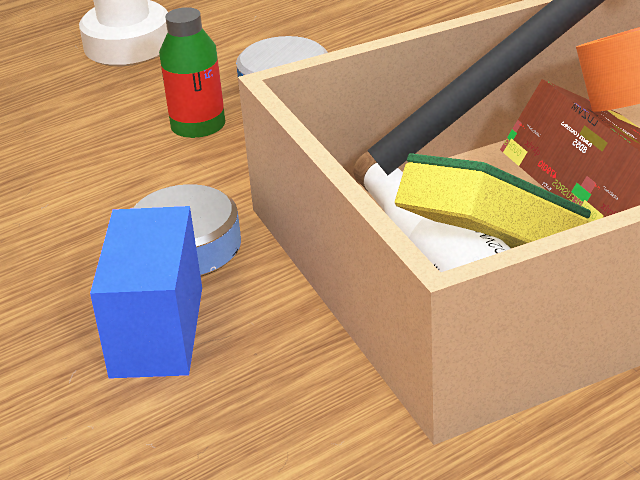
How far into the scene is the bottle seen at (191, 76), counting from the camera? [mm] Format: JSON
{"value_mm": 1069}
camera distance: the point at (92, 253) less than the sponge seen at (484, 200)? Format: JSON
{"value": false}
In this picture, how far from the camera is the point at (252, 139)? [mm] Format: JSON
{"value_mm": 948}
